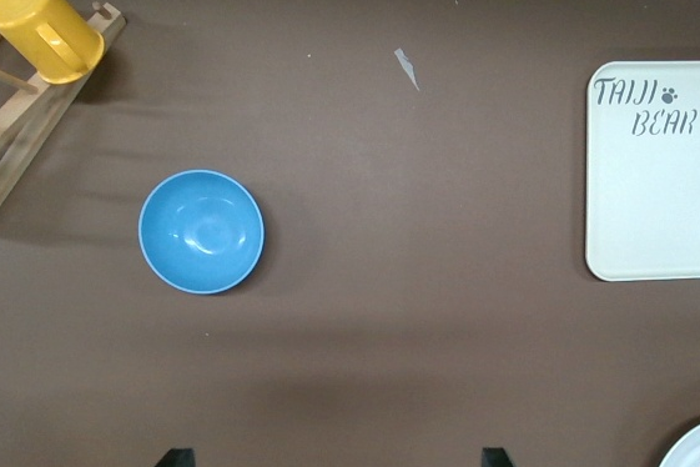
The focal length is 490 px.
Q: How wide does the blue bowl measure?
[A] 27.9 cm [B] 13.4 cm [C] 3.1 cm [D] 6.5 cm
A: [B] 13.4 cm
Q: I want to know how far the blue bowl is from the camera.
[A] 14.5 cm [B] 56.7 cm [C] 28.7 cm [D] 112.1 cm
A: [B] 56.7 cm
